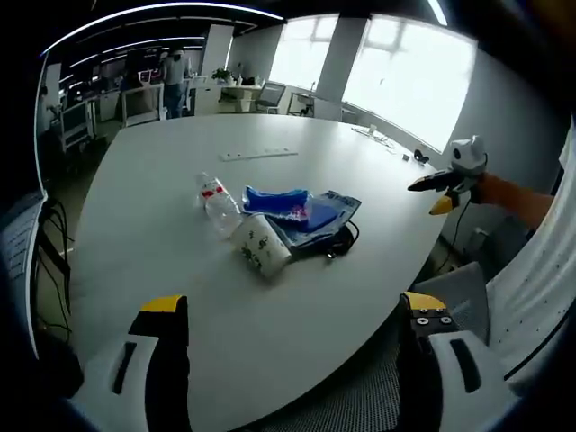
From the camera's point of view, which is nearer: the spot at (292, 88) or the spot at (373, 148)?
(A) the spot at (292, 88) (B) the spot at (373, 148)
(B) the spot at (373, 148)
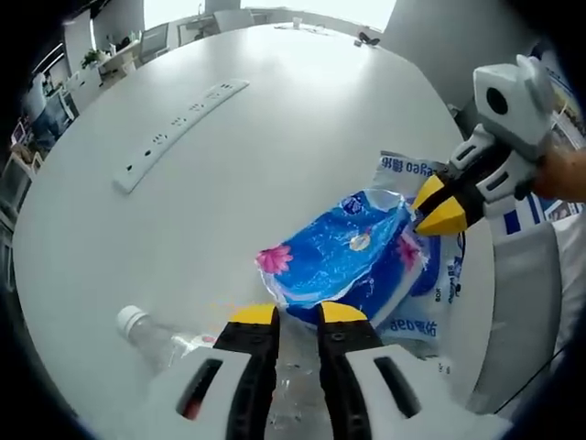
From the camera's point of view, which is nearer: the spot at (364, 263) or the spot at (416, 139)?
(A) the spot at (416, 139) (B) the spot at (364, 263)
(B) the spot at (364, 263)
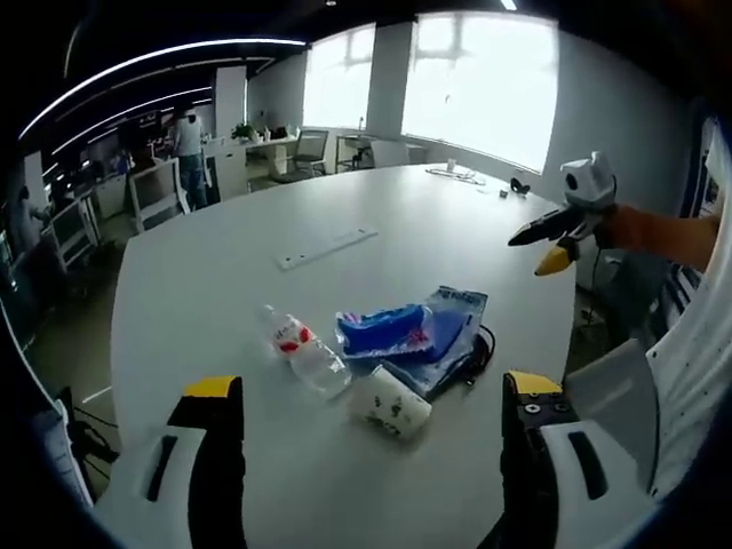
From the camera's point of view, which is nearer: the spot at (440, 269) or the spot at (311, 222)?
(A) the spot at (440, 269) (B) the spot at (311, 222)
(A) the spot at (440, 269)
